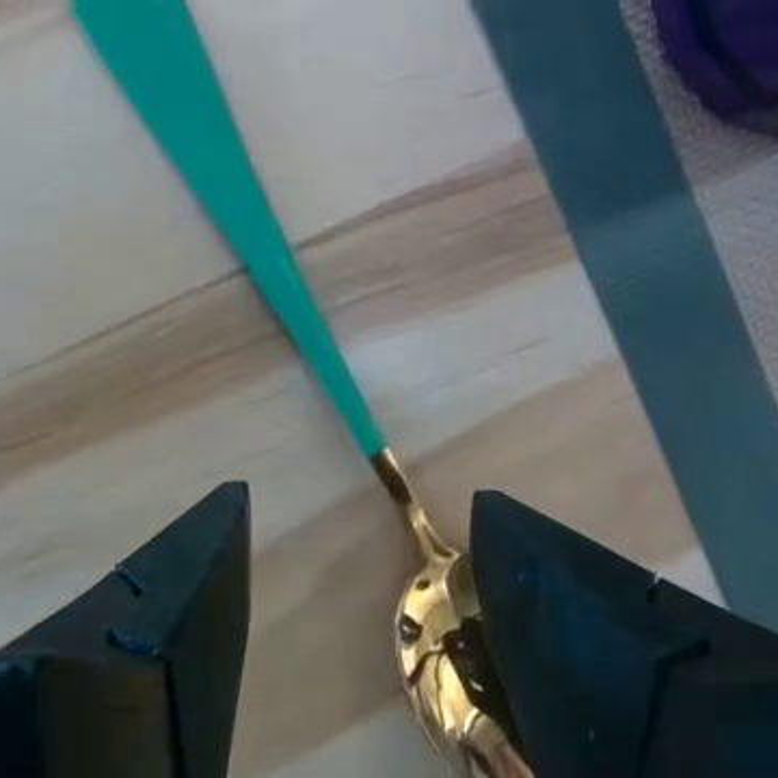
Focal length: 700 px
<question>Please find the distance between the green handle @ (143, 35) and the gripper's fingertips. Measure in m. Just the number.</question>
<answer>0.086</answer>
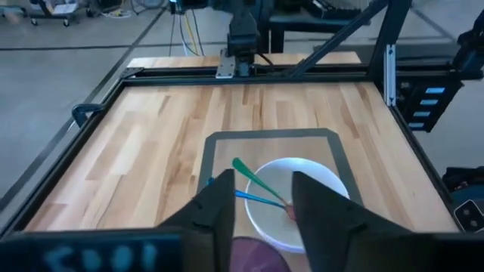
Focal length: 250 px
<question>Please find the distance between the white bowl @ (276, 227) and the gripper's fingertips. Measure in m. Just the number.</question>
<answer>0.280</answer>
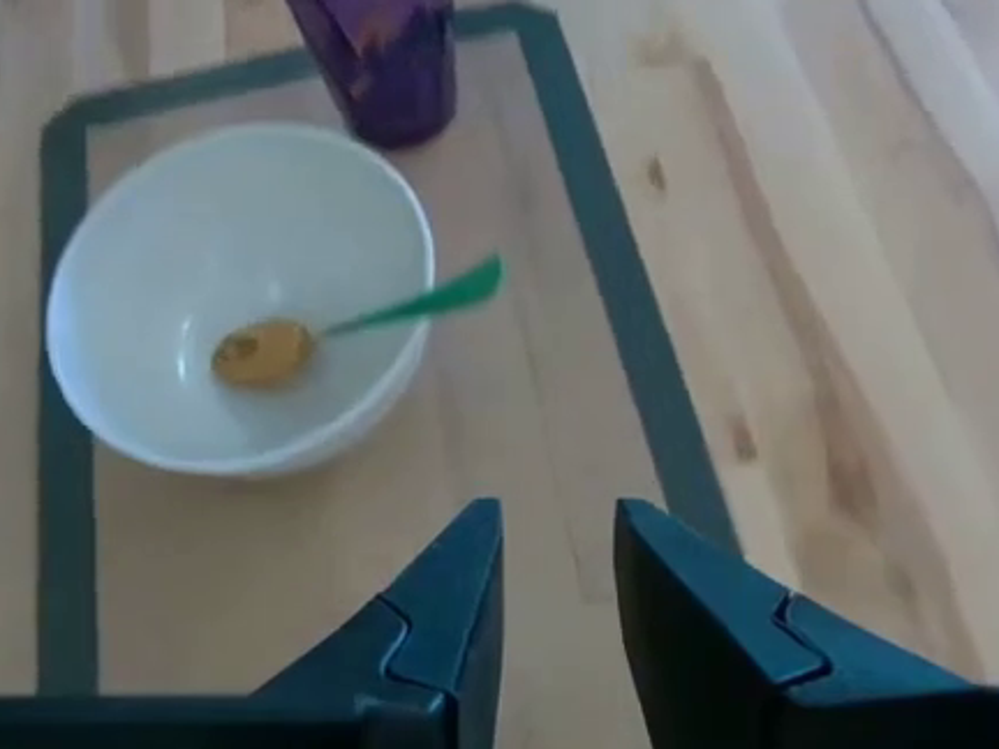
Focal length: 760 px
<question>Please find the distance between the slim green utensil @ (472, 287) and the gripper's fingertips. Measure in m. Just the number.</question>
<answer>0.161</answer>
